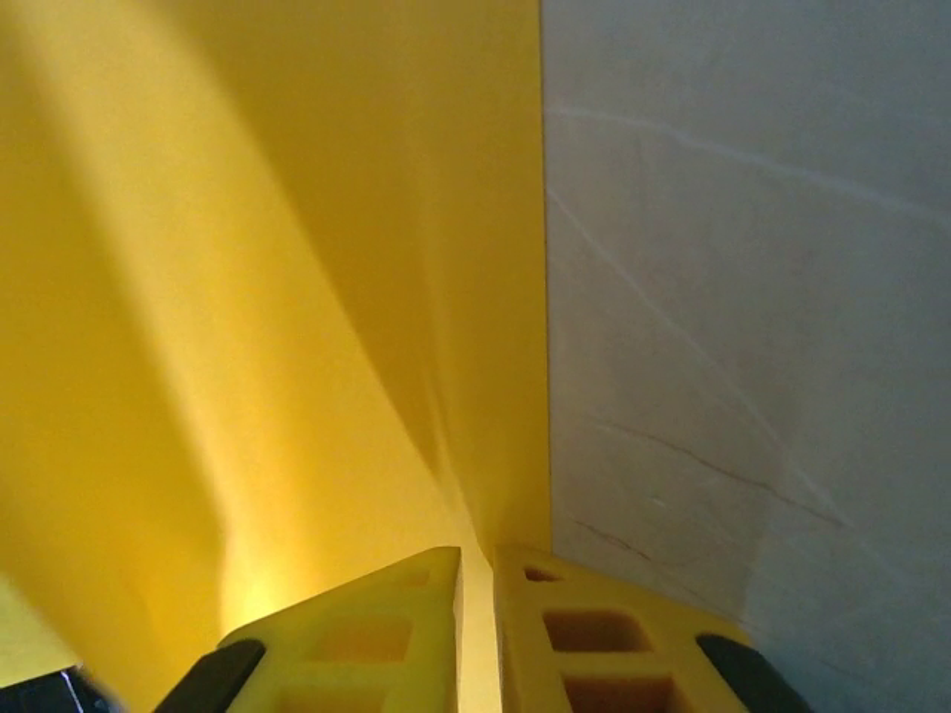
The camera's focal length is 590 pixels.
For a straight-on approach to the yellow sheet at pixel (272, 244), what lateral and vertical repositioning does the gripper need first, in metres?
0.034 m left and 0.047 m up.
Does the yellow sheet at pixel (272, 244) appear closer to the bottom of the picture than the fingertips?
No.
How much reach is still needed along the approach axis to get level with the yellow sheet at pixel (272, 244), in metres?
Estimated 0.027 m.
